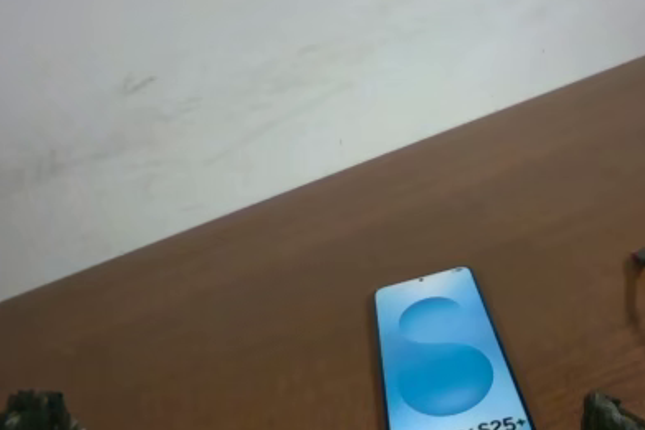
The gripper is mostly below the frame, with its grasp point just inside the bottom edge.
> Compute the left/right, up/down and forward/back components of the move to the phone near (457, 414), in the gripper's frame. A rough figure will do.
Right: 67 mm; down: 143 mm; forward: 148 mm.
